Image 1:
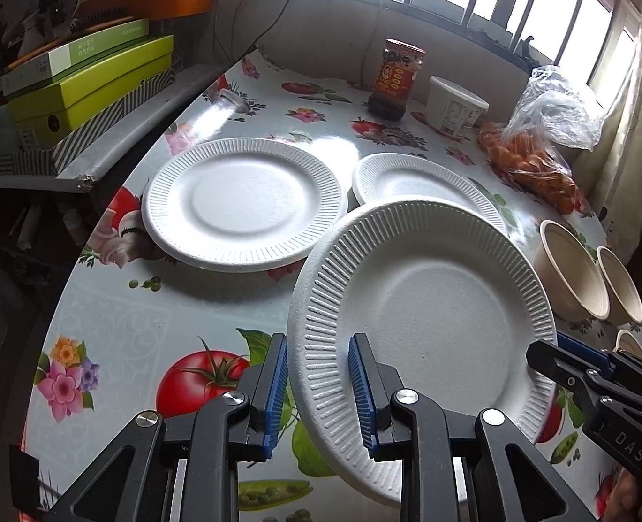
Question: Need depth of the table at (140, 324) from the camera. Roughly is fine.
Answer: About 15 cm.

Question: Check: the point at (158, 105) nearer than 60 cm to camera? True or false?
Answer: True.

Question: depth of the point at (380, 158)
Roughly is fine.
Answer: About 30 cm.

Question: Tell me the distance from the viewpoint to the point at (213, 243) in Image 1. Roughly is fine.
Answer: About 20 cm.

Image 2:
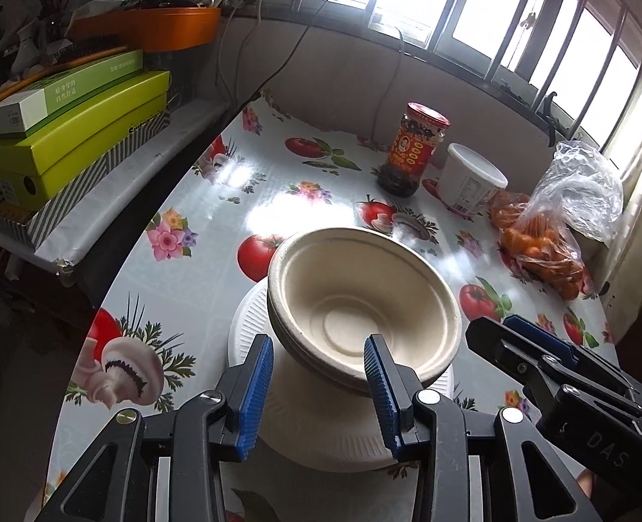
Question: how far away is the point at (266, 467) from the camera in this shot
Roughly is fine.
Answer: About 15 cm.

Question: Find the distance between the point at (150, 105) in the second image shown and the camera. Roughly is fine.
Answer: About 34 cm.

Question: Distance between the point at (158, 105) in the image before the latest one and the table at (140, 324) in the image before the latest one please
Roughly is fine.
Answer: About 38 cm.

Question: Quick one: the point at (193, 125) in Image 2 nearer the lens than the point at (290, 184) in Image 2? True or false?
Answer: False.

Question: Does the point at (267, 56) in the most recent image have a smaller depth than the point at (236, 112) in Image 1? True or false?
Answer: False.

